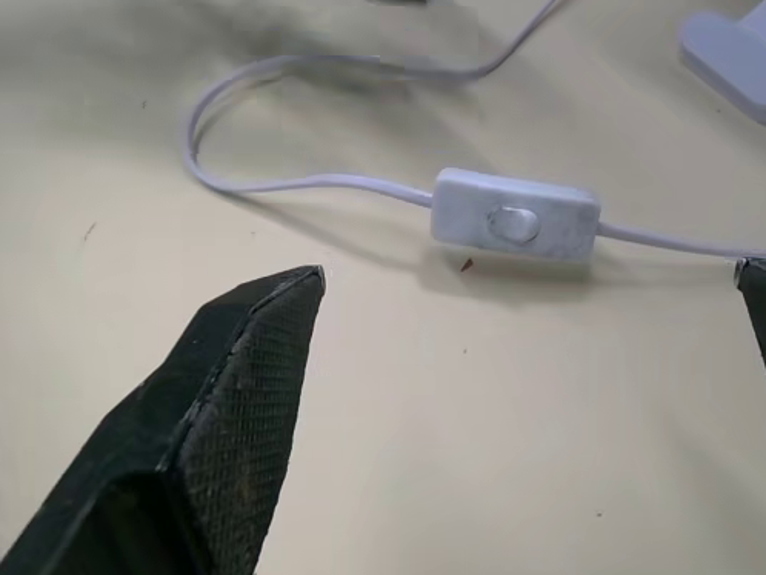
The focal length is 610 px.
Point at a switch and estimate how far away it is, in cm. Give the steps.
Location: (514, 217)
Edges: (488, 226), (539, 226)
Span in pixels = 539 - 488 = 51 px
Physical span ≈ 1.8 cm
Distance = focal length × physical span / span in pixels = 610 × 1.8 / 51 = 21.5 cm
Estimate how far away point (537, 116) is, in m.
0.28
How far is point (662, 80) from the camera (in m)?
0.30
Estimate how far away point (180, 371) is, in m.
0.07
